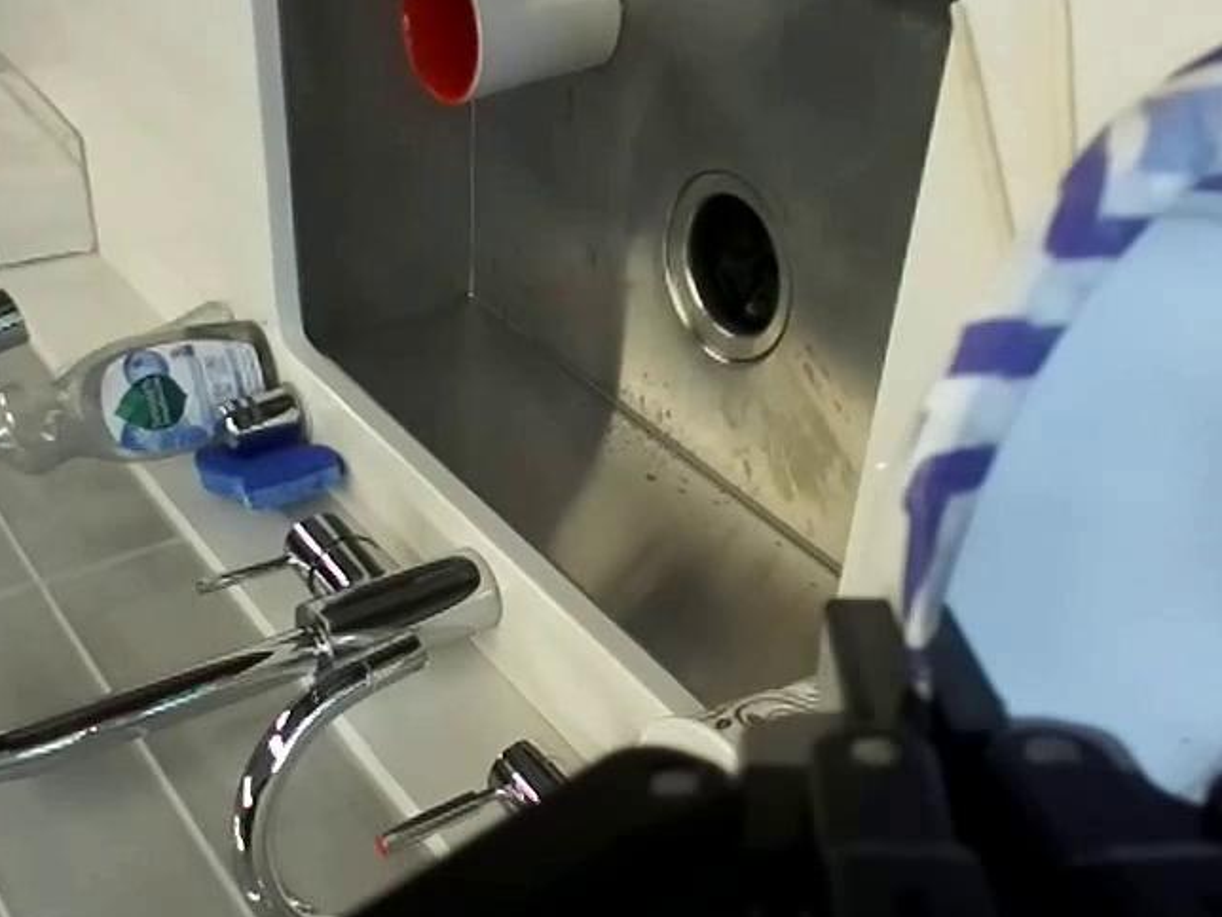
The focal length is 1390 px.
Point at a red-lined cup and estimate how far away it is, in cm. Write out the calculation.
Position in the image: (511, 12)
Edges: (403, 22), (619, 22)
Size in pixels = 619 - 403 = 216 px
Actual size ≈ 13.2 cm
Depth = focal length · actual size / size in pixels = 1390 · 13.2 / 216 = 84.9 cm
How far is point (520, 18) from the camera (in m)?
0.82
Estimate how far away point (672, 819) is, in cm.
11.5
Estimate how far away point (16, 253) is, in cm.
123.7
